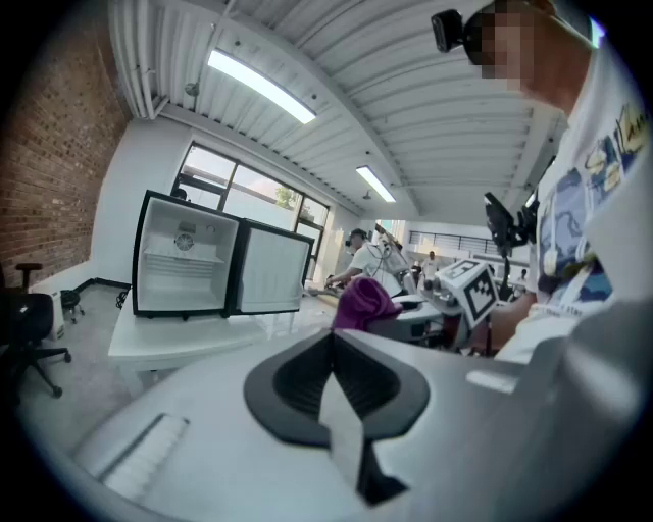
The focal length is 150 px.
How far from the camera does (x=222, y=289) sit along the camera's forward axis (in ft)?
1.94

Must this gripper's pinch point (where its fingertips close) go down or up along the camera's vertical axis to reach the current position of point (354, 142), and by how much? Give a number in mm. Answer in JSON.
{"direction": "up", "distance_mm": 1674}

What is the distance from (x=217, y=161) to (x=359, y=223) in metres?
3.87

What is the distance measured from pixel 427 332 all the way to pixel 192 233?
2.885ft

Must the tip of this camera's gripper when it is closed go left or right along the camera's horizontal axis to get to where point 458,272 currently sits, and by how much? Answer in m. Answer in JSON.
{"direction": "right", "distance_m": 0.188}

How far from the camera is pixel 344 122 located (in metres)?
1.54

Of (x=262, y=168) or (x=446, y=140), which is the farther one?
(x=262, y=168)

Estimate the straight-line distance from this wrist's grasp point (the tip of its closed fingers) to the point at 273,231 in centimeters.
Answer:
62.6

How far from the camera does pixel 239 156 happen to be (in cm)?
220.1

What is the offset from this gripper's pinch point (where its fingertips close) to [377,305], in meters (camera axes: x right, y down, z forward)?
(0.050, 0.005, 0.067)

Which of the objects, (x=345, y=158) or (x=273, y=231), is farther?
(x=345, y=158)

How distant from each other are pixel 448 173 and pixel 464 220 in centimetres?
168.2

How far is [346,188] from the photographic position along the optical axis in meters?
3.42

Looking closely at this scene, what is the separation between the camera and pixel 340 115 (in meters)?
1.43

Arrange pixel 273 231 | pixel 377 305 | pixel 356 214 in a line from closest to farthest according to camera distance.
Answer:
pixel 377 305 < pixel 273 231 < pixel 356 214

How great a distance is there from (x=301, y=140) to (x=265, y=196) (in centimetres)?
137.1

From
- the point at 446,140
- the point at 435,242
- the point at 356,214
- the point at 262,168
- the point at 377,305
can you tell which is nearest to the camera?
the point at 377,305

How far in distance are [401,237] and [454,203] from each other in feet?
5.22

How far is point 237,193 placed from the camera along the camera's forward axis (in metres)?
2.49

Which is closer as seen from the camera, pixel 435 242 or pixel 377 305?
pixel 377 305

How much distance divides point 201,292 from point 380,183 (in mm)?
2516

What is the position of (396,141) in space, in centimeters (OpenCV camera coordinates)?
(87.3, -150.9, 162.7)

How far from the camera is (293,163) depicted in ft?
9.05

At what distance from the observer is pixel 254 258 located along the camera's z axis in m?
0.62

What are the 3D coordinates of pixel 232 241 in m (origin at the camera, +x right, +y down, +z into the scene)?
(-0.406, -0.067, 0.581)

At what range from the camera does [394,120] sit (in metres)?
1.31

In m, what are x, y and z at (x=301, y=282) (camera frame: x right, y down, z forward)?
(-0.149, 0.140, 0.816)
